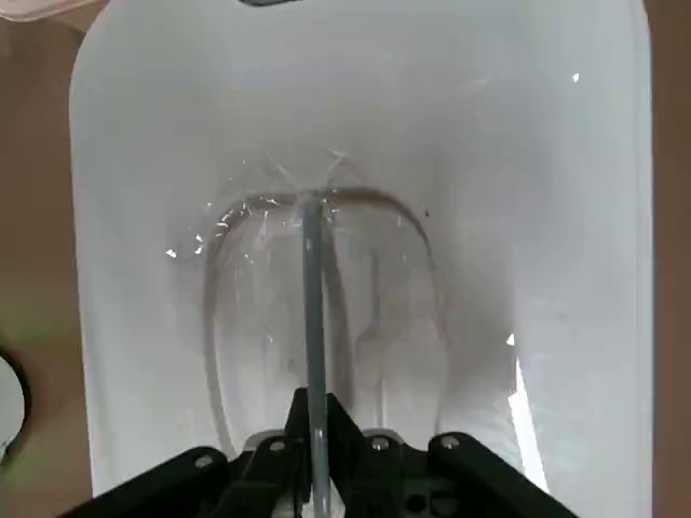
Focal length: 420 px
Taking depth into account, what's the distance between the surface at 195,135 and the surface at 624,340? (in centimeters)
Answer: 21.4
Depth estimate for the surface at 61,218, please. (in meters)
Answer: 0.524
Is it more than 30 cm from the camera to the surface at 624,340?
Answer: no
